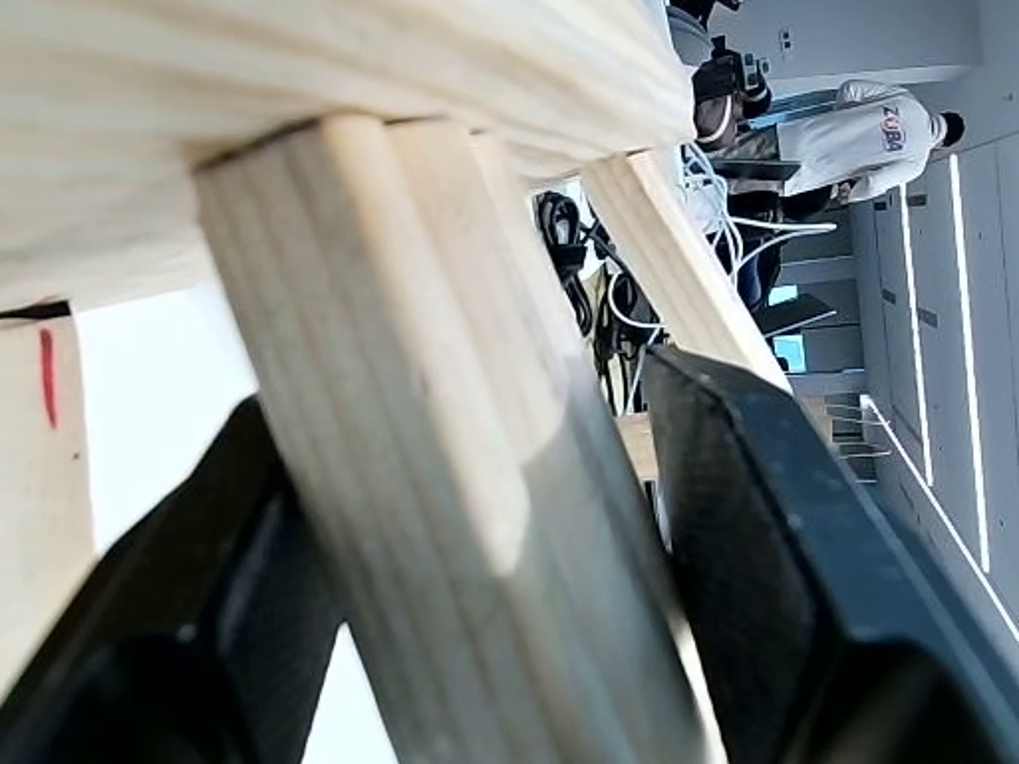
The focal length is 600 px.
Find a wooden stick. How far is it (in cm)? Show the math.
Pixel: (511, 624)
Edges: (316, 520), (578, 420)
Size in pixels = √((578 - 316)² + (520 - 420)²) = 280 px
Actual size ≈ 3.0 cm
Distance = focal length × actual size / size in pixels = 600 × 3.0 / 280 = 6.4 cm
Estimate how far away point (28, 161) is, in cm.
5.6
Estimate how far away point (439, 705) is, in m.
0.06
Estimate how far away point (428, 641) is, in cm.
6.0
